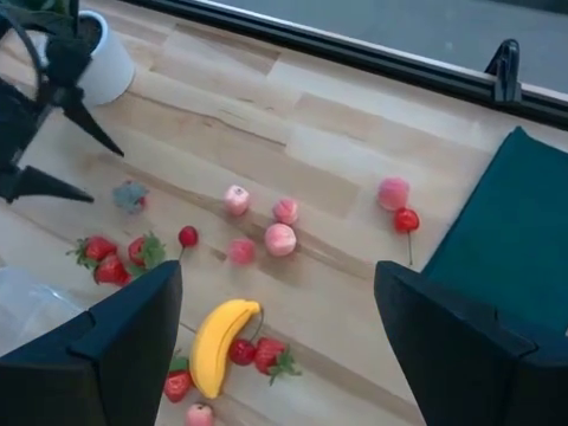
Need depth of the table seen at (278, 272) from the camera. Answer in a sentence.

The depth of the table seen at (278, 272) is 0.40 meters.

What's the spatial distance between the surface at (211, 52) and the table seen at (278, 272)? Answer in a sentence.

A straight line from the surface at (211, 52) to the table seen at (278, 272) would be 0.32 meters long.

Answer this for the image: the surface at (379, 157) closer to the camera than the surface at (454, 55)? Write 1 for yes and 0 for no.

1

